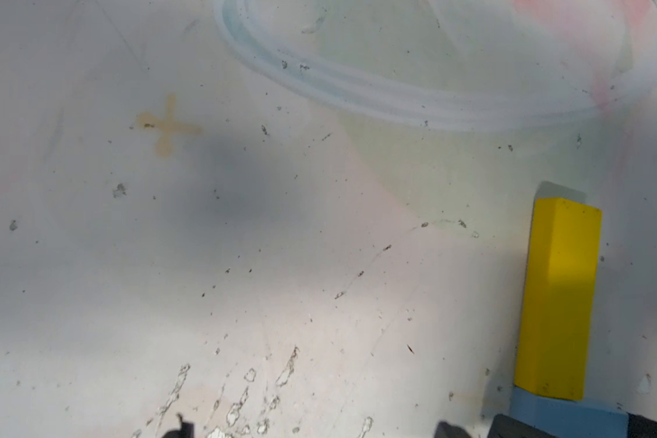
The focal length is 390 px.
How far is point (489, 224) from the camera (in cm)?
19.8
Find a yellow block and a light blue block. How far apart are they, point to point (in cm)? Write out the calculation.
Yellow block: at (561, 273), depth ≈ 19.1 cm
Light blue block: at (588, 424), depth ≈ 18.8 cm
Gap across the image ≈ 6.8 cm
Depth gap = 19.1 - 18.8 = 0.3 cm
Straight-line distance = √(gap across the image² + depth gap²) = √(6.8² + 0.3²) = 6.8 cm
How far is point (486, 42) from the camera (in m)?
0.202
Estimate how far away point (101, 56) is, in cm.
15.2
